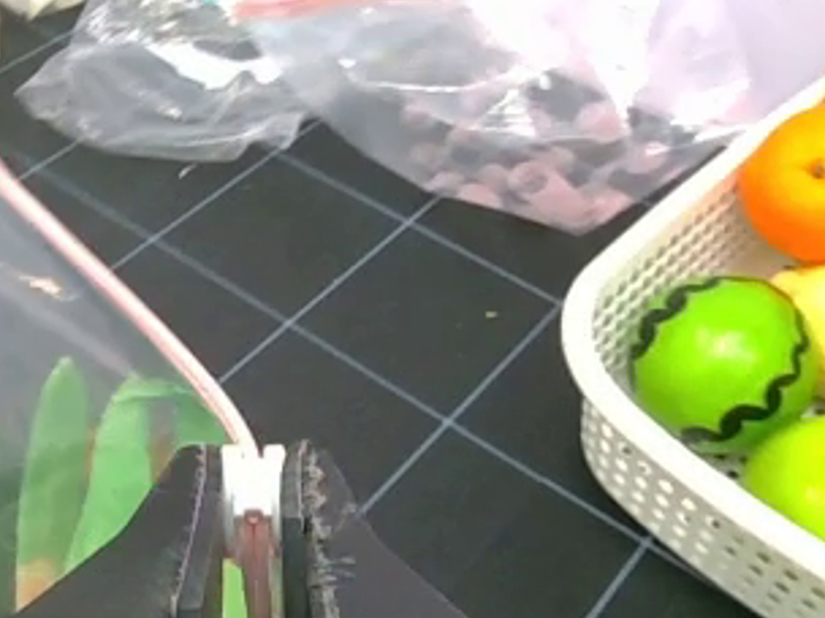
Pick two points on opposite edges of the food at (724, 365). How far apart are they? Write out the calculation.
Real size ≈ 7.4 cm
Opposite edges: (676, 289), (767, 433)
Apparent size = √((767 − 676)² + (433 − 289)²) = 170 px
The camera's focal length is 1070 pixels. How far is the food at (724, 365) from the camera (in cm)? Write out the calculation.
Depth = focal length × real size / apparent size = 1070 × 7.4 / 170 = 46.6 cm
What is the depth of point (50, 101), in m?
0.689
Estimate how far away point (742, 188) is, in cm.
52.5
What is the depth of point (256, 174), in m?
0.659
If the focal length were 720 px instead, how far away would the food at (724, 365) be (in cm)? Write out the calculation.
Depth = focal length × real size / apparent size = 720 × 7.4 / 170 = 31.3 cm
